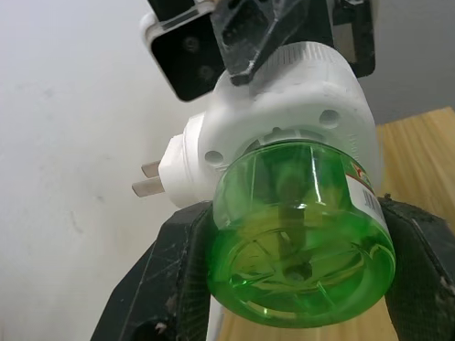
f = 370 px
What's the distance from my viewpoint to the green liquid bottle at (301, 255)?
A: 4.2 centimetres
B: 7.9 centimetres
B
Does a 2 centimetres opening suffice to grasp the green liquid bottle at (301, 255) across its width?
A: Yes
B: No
B
